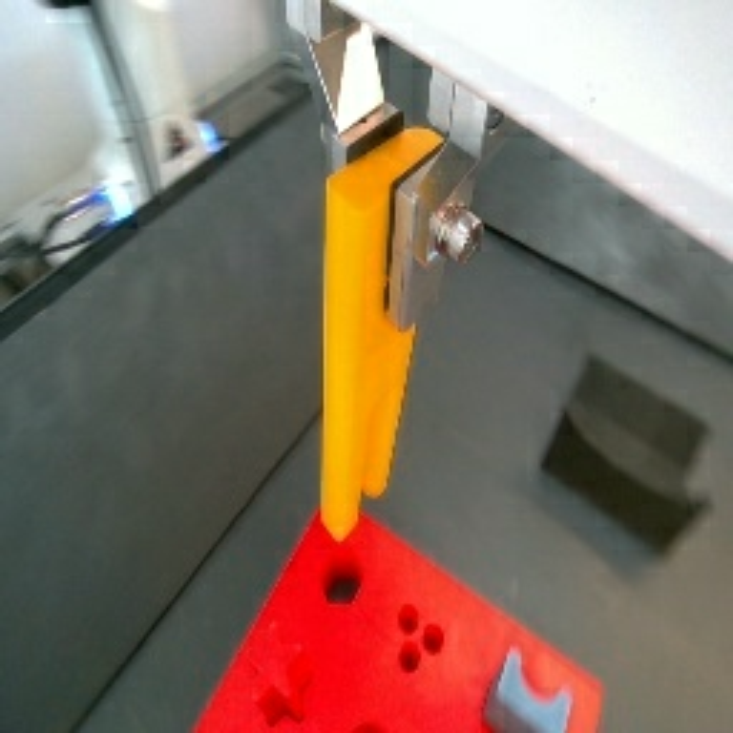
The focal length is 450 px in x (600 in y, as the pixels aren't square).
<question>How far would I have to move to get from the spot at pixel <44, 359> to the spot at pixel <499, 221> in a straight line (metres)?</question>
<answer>0.539</answer>
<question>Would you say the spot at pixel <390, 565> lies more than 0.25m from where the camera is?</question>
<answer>Yes.</answer>
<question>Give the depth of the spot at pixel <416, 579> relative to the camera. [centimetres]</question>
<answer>34.8</answer>
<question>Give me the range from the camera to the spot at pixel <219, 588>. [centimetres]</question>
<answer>40.1</answer>
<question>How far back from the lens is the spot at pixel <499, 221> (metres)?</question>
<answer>0.619</answer>
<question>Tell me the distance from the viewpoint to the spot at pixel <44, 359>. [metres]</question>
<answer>0.345</answer>
